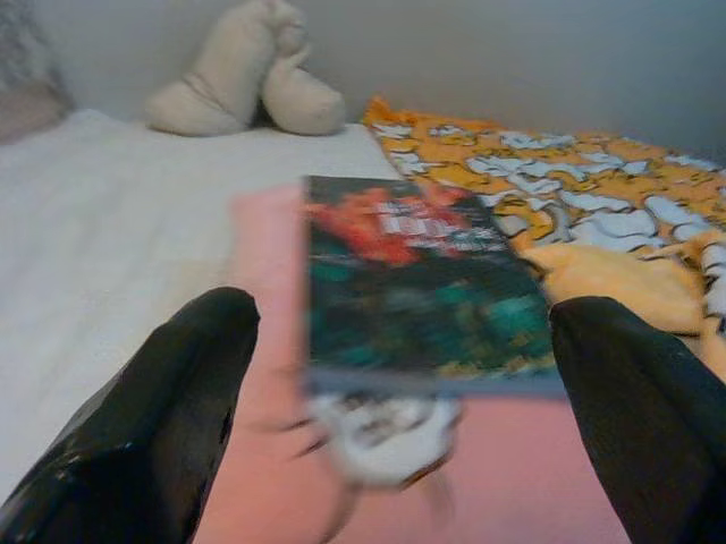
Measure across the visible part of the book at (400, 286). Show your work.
True size ≈ 13.5 cm
Edge pixels: (307, 286), (539, 286)
Size in pixels = 539 - 307 = 232 px
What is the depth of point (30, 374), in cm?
32.8
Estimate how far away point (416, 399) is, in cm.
20.1
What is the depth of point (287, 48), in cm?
103.3
